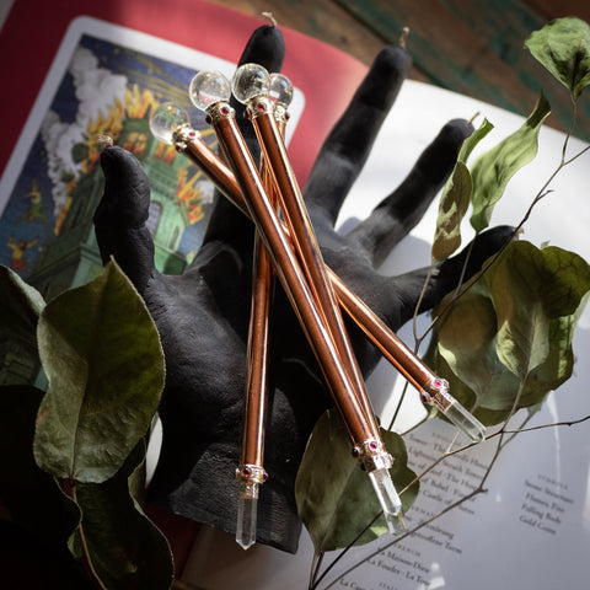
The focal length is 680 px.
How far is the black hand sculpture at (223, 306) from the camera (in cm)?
41.4
